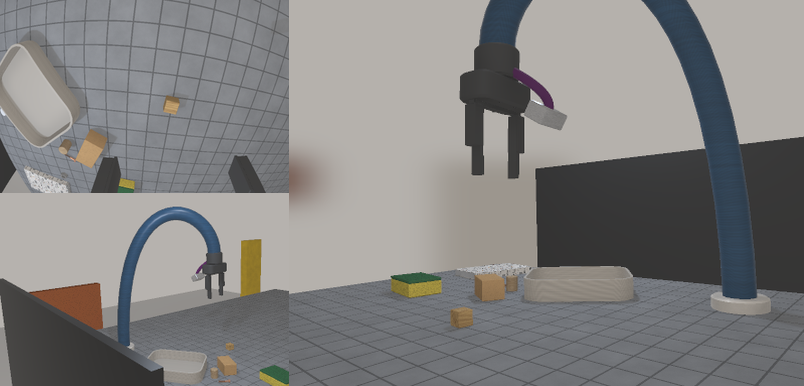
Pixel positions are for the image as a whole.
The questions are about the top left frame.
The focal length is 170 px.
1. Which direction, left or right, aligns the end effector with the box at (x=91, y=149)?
left
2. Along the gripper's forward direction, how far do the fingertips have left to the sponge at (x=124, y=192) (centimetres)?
19.2 cm
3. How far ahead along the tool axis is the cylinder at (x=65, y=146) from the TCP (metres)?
0.197 m
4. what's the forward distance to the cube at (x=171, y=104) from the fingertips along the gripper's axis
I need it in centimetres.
19.7 cm
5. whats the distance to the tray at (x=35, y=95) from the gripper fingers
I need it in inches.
14.3 in
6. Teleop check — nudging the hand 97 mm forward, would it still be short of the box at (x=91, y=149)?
yes
